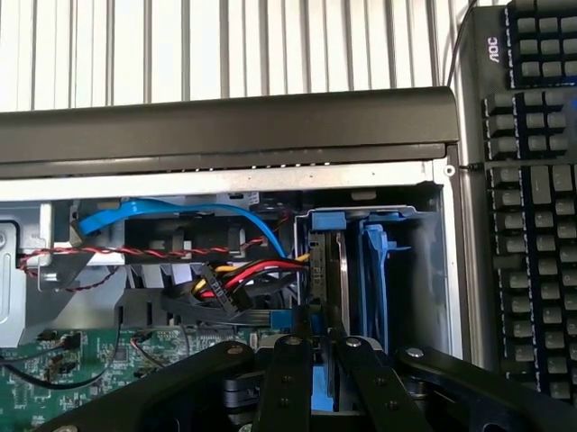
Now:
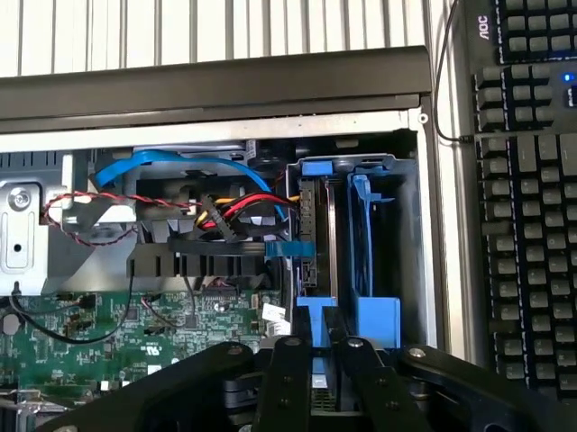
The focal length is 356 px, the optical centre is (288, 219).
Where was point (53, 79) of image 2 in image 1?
[32, 117]
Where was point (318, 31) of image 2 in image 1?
[319, 49]
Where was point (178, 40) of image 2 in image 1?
[170, 58]
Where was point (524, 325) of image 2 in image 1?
[538, 365]
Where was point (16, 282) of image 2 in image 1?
out of view
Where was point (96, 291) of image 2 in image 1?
[82, 328]
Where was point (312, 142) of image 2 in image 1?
[324, 193]
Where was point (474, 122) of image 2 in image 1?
[484, 150]
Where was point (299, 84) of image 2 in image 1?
[310, 129]
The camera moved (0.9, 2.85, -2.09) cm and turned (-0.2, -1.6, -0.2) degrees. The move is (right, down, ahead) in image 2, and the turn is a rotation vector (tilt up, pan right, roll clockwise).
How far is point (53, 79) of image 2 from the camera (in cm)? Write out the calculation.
Same point in image 1: (32, 117)
Lens distortion: small
Without the rotation = (32, 117) rotated by (0.2, 1.6, 0.2) degrees = (47, 117)
Shift in y = 117 - 79 = 38 px
Pixels from centre = 117 - 219 = -102 px
Depth = (focal length × move down - pixels from centre × move ahead) / shift = (356 × 2.85 - (-102) × (-2.09)) / 38 = (1014.6 - 213.18) / 38 = 801.42 / 38 = 21.1 cm
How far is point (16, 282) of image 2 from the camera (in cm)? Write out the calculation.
Same point in image 1: out of view, so can't triangulate
Depth ≈ 26.7 cm
